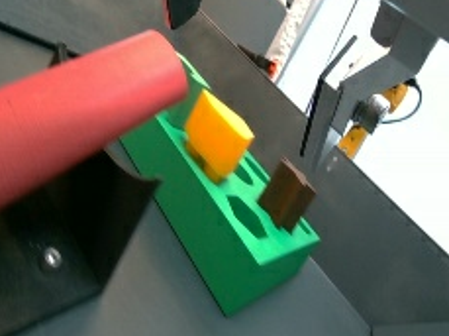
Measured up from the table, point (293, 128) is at 0.114 m.
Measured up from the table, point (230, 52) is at 0.129 m.
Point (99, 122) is 0.077 m above the table.
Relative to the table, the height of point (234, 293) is 0.018 m.
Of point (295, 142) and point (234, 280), point (295, 142) is higher.
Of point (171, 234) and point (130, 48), point (171, 234) is lower.
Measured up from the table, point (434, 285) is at 0.104 m.
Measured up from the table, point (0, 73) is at 0.000 m.
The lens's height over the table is 0.154 m.
